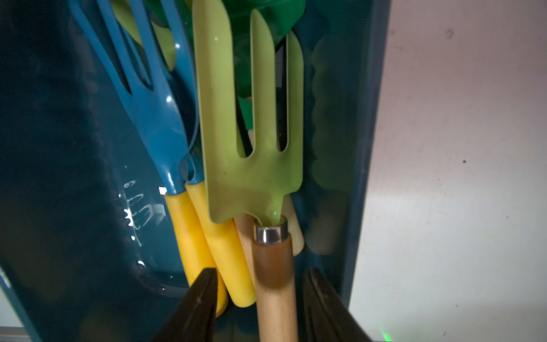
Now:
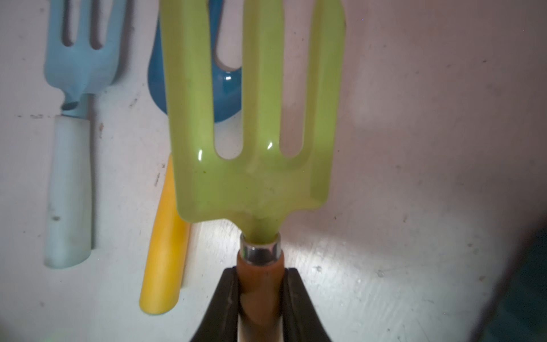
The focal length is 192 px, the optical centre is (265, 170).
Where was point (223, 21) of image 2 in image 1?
out of view
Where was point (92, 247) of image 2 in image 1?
out of view
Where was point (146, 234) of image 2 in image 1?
out of view
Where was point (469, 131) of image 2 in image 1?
out of view
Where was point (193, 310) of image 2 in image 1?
out of view
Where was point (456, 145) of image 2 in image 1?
out of view
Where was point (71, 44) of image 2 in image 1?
out of view
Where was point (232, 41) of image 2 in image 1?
out of view
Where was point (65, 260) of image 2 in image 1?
out of view
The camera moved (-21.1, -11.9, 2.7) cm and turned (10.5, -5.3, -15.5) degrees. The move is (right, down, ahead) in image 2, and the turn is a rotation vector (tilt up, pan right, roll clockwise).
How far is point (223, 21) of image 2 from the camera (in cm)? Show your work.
In image 1: out of view, so can't triangulate
Estimated depth: about 12.3 cm
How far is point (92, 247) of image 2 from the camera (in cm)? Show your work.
In image 1: out of view, so can't triangulate
Estimated depth: about 15.8 cm
